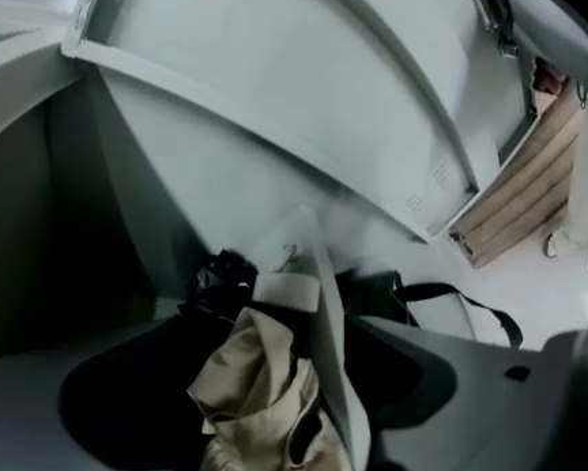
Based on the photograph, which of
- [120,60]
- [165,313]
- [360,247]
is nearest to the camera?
[120,60]

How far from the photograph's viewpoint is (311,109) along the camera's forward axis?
124mm

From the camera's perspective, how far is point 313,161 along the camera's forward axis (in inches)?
5.61

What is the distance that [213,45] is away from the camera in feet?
0.260

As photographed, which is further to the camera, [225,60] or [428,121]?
[428,121]

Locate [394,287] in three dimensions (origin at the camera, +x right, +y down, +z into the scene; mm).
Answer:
(143, 75, 280)

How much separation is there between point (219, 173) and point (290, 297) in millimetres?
114

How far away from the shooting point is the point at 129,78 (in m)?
0.083

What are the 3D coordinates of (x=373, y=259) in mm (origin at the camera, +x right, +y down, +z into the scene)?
(133, 40, 338)

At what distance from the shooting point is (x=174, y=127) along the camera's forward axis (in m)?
0.119

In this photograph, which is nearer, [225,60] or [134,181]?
[225,60]

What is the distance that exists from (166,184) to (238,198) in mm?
68

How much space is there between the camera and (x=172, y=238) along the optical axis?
0.218 metres

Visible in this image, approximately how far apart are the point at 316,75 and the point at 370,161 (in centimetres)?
9.0

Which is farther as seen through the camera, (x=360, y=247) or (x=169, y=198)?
(x=360, y=247)

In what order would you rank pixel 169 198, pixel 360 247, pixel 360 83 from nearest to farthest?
pixel 360 83, pixel 169 198, pixel 360 247

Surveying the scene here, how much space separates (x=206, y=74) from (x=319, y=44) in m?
0.069

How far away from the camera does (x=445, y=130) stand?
0.162 m

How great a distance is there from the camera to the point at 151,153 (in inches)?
5.09

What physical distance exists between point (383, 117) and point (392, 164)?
5.2 centimetres

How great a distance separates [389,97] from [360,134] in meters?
0.036

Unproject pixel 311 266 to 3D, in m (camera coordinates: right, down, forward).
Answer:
(0.015, 0.026, 0.174)

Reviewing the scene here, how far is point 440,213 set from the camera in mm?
264
